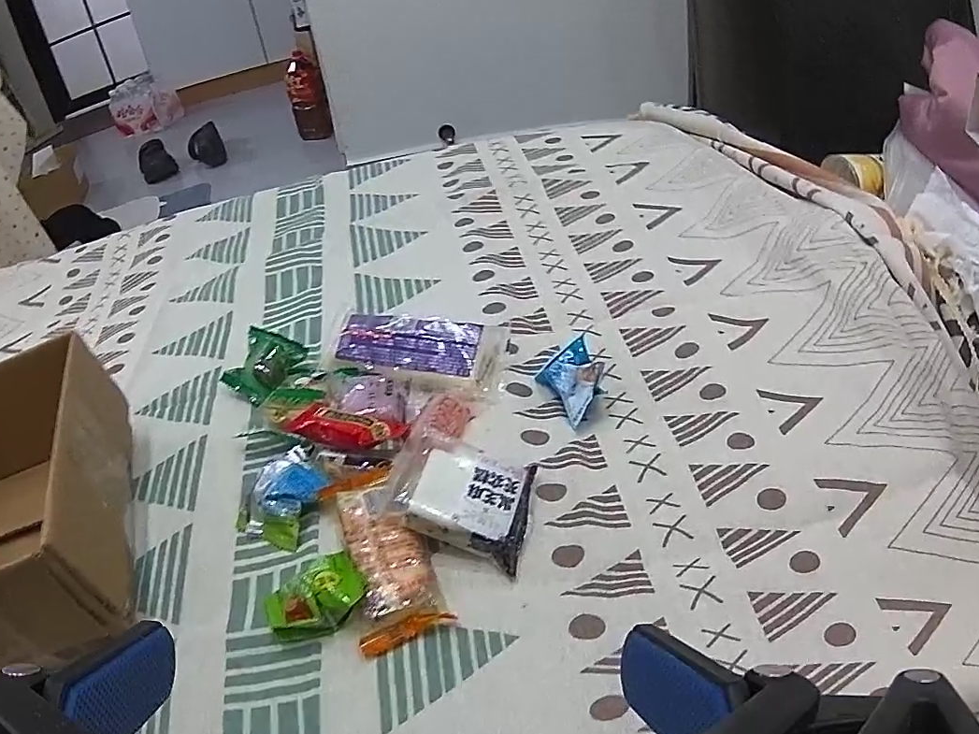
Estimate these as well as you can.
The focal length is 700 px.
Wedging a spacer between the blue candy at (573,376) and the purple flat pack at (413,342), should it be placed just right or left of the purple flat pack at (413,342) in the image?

right

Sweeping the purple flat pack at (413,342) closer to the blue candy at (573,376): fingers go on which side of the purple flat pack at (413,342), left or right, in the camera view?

left

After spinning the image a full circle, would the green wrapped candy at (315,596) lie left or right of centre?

left

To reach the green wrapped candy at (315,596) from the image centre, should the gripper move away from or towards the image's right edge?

away from

